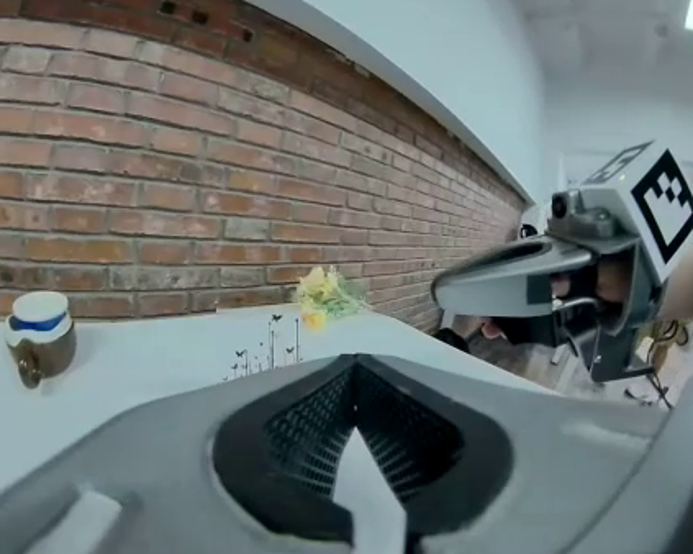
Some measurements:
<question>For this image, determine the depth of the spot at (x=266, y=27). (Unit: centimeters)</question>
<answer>41.1 centimeters</answer>
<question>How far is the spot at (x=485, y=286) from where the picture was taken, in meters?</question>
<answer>0.125 meters</answer>
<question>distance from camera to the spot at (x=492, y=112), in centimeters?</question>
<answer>99.8 centimeters</answer>
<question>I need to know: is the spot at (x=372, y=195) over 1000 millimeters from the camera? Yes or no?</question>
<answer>no</answer>
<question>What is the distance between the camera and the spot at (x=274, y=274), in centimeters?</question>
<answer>67.4 centimeters</answer>
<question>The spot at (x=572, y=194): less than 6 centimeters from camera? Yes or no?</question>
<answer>no</answer>
